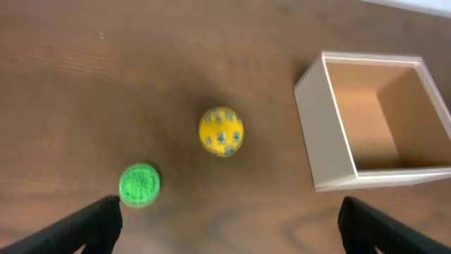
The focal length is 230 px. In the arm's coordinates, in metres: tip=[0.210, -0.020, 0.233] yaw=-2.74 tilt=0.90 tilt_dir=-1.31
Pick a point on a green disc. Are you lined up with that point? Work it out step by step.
Green disc: at (139, 178)
Going straight down, the gripper lands at: (194, 224)
Gap right in the picture ≈ -0.076 m
Gap up in the picture ≈ 0.053 m
Picture right, in the arm's axes = (cos(yaw), sin(yaw)) = (cos(-2.74), sin(-2.74)) = (-0.920, -0.391)
Picture up, in the arm's axes = (-sin(yaw), cos(yaw)) = (0.391, -0.920)
Move = gap right × picture right + gap up × picture up = -0.076 × (-0.920, -0.391) + 0.053 × (0.391, -0.920) = (0.091, -0.019) m
New position = tip + move = (0.210, -0.020) + (0.091, -0.019) = (0.301, -0.039) m
Distance to move = √(0.091² + (-0.019)²) = 0.093 m
Lined up (within 0.02 m)? 0.093 ≥ 0.02, so no
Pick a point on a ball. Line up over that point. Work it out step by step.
Ball: at (221, 129)
Going straight down, the gripper lands at: (194, 224)
Gap right in the picture ≈ 0.026 m
Gap up in the picture ≈ 0.117 m
Picture right, in the arm's axes = (cos(yaw), sin(yaw)) = (cos(-2.74), sin(-2.74)) = (-0.920, -0.391)
Picture up, in the arm's axes = (-sin(yaw), cos(yaw)) = (0.391, -0.920)
Move = gap right × picture right + gap up × picture up = 0.026 × (-0.920, -0.391) + 0.117 × (0.391, -0.920) = (0.022, -0.118) m
New position = tip + move = (0.210, -0.020) + (0.022, -0.118) = (0.232, -0.138) m
Distance to move = √(0.022² + (-0.118)²) = 0.120 m
Lined up to begin with (within 0.02 m)? 0.120 ≥ 0.02, so no
